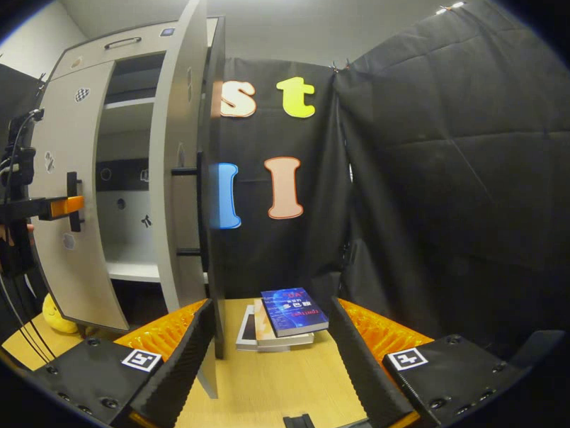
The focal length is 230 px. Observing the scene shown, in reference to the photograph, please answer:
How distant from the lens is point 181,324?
107mm

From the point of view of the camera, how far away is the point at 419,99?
1.777 ft

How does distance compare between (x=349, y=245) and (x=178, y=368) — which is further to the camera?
(x=349, y=245)

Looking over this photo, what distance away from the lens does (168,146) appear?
19.7cm

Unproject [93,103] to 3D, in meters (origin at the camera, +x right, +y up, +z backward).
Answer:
(-0.416, 0.274, -0.310)

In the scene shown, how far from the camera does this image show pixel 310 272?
1.059 m

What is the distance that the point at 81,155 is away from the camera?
1.031ft

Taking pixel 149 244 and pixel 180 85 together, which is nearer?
pixel 180 85

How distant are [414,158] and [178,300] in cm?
73.6

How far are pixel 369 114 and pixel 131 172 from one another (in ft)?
2.957

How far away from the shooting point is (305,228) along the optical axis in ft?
3.418

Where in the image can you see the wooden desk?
[271,386]

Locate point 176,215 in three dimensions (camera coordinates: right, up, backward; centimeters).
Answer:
(-12.0, -0.2, -23.5)

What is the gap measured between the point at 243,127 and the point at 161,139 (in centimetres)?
80.9

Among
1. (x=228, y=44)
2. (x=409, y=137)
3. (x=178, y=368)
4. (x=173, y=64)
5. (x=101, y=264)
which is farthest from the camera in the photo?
(x=228, y=44)

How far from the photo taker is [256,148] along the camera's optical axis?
93.4cm

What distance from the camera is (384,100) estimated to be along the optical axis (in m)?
0.687

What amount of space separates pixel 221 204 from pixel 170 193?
686 mm
